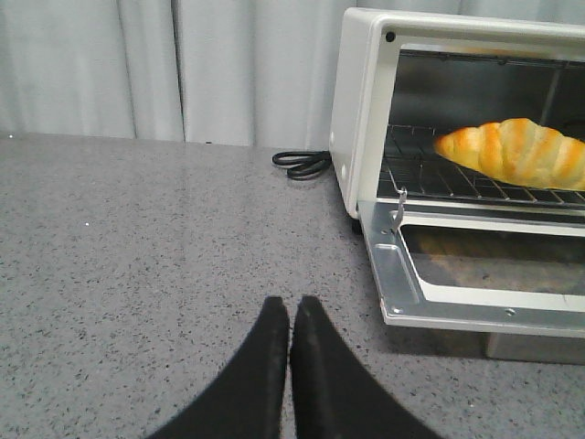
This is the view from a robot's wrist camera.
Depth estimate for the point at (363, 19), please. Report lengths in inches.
16.0
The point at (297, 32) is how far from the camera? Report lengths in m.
0.626
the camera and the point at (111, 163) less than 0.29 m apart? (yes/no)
No
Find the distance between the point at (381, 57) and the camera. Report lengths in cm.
36.9
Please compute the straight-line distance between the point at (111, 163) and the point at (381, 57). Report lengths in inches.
15.1
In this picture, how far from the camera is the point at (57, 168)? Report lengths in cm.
55.8
